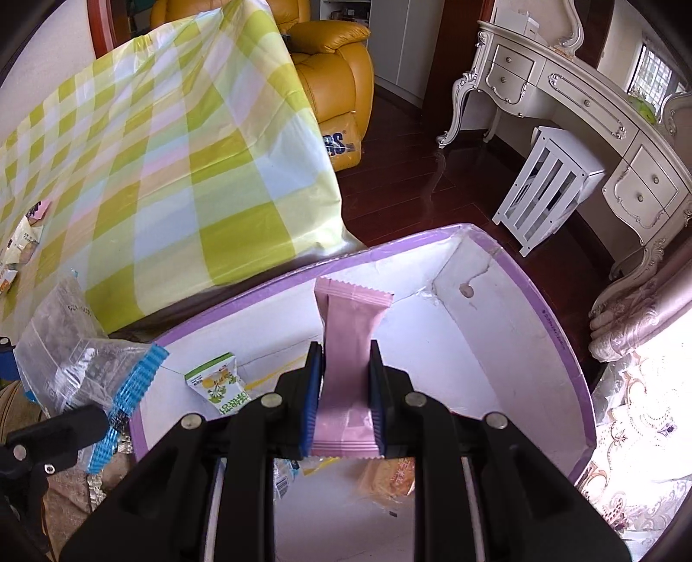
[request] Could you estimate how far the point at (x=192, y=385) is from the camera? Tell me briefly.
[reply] The point at (x=192, y=385) appears at a camera distance of 0.209 meters.
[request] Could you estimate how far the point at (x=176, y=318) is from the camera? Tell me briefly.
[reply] The point at (x=176, y=318) appears at a camera distance of 0.163 meters.
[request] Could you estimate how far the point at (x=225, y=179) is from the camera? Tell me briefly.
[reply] The point at (x=225, y=179) appears at a camera distance of 0.188 meters.
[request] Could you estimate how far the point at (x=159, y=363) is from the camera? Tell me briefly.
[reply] The point at (x=159, y=363) appears at a camera distance of 0.090 meters.
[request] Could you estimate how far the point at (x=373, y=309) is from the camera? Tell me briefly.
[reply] The point at (x=373, y=309) appears at a camera distance of 0.120 meters.
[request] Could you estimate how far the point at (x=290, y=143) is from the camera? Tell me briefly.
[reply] The point at (x=290, y=143) appears at a camera distance of 0.182 meters.
